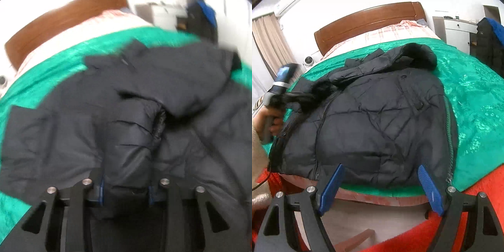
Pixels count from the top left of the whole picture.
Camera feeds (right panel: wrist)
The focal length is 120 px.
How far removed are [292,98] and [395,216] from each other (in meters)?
0.72

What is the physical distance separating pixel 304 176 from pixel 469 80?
20.09 inches

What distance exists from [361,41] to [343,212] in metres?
1.83

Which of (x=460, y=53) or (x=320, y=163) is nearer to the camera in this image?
(x=320, y=163)

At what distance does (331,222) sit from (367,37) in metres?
2.03

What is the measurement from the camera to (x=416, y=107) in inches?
7.84

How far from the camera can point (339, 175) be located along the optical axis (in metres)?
0.09

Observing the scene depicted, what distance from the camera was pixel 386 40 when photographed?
117.9 centimetres

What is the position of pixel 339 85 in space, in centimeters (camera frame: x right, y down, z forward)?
(-12.9, -13.6, 36.9)

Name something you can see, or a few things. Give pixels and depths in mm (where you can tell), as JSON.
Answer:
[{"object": "wooden headboard", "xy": [367, 21]}, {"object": "fur-trimmed hood", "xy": [417, 52], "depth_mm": 325}, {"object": "green bedspread", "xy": [485, 109]}, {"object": "large black quilted jacket", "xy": [379, 120], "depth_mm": 204}]

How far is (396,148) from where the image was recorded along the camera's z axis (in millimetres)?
165

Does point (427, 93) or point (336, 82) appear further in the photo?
point (336, 82)

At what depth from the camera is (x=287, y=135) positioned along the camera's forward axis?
273mm

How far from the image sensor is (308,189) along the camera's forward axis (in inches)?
2.64

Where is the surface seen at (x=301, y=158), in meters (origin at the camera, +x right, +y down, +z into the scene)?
(-0.171, 0.069, 0.217)

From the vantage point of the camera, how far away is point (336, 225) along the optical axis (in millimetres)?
540

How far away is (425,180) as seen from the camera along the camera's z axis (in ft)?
0.29

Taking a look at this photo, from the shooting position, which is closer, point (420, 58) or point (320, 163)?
point (320, 163)
